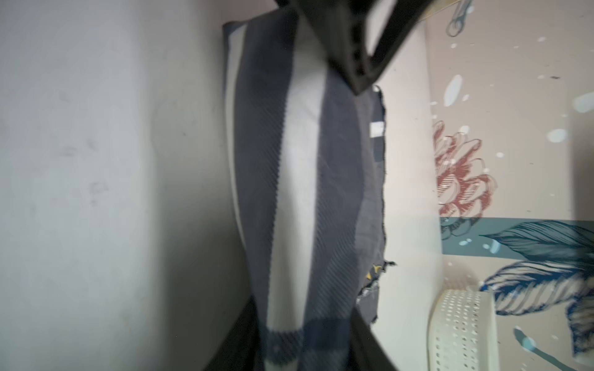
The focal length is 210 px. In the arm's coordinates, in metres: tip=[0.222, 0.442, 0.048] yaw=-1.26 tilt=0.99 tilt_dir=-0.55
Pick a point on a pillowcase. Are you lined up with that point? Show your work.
Pillowcase: at (299, 167)
Spot straight below the gripper: (254, 285)
Offset right in the picture ≈ -0.026 m (measured in the arm's xy plane; from this camera angle, the point appears right of the landing spot)
Offset up in the picture ≈ 0.053 m
Picture right, in the arm's axes = (cos(yaw), sin(yaw)) = (cos(-1.26), sin(-1.26)) = (0.306, -0.952)
Picture up, in the arm's axes = (-sin(yaw), cos(yaw)) = (0.952, 0.306)
Move = offset right · picture right + offset up · picture up = -0.026 · (0.306, -0.952) + 0.053 · (0.952, 0.306) = (0.042, 0.041) m
New position = tip + move = (0.222, 0.442) + (0.042, 0.041) = (0.264, 0.483) m
Length of the move = √(0.042² + 0.041²) = 0.059 m
Lined up (within 0.02 m)? 0.059 ≥ 0.02, so no
